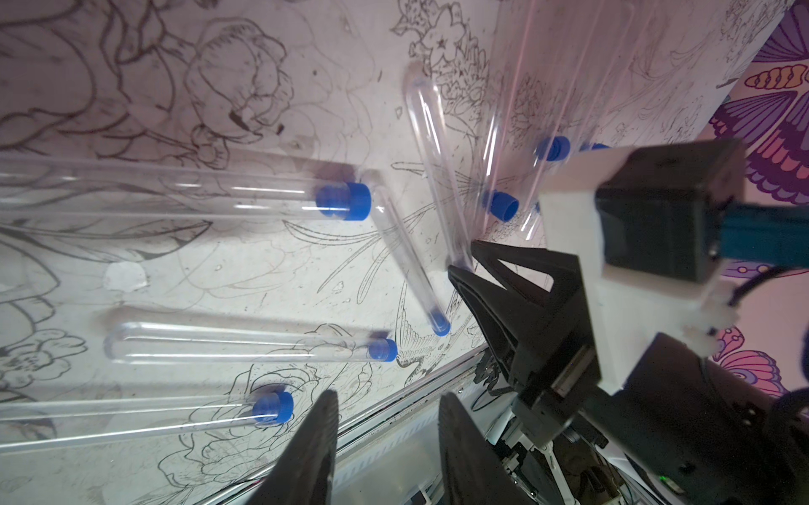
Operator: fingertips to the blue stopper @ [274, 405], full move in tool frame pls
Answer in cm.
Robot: left 6.7, then down 6.2, then forward 4.5
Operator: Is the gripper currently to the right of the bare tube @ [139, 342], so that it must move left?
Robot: yes
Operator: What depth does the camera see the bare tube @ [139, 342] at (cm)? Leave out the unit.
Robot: 11.0
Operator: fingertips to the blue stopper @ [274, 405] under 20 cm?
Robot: yes
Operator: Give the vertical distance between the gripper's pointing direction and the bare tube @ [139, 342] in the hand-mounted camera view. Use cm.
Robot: up 0.8
